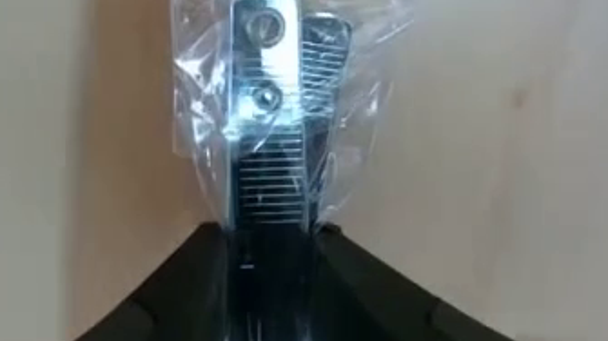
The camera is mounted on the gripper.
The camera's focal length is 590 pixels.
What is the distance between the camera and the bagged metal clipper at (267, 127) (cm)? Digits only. 10
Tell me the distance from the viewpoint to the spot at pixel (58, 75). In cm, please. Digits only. 10
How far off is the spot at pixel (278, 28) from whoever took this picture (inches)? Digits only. 4
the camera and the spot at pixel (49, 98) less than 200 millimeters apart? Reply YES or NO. YES
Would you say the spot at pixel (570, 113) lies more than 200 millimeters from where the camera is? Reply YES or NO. NO
